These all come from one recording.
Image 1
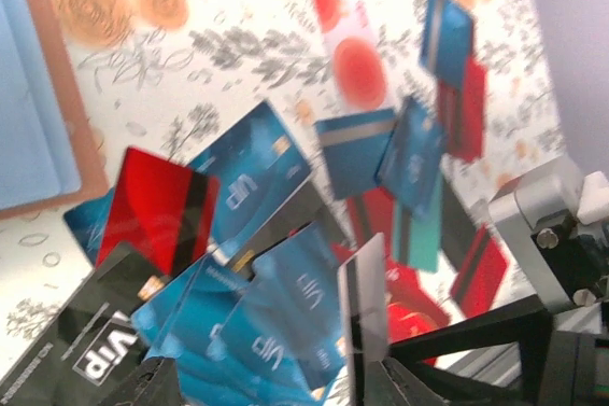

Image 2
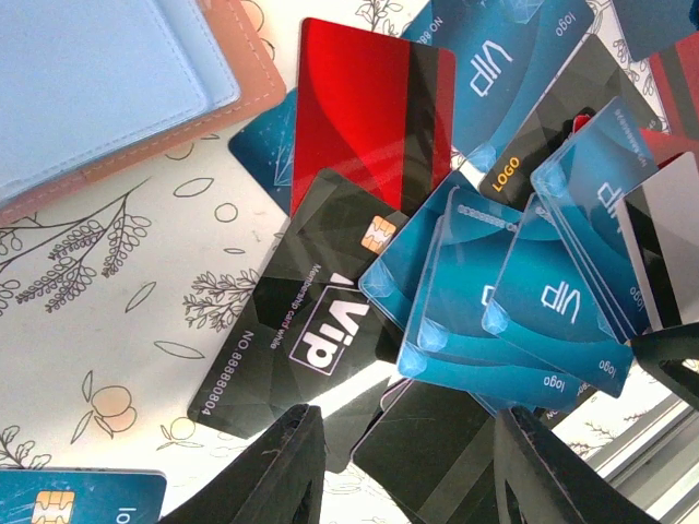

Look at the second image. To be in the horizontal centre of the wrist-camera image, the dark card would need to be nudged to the left.
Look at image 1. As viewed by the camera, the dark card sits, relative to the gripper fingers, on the left.
